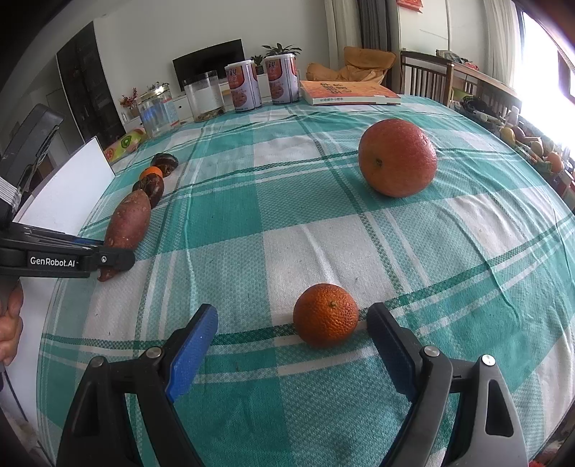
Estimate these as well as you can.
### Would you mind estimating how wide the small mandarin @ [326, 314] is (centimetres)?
The small mandarin @ [326, 314] has a width of 3.2 cm.

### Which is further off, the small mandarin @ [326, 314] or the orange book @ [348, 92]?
Measured from the camera, the farther of the small mandarin @ [326, 314] and the orange book @ [348, 92] is the orange book.

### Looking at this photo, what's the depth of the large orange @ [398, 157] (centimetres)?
The large orange @ [398, 157] sits 14.3 cm from the camera.

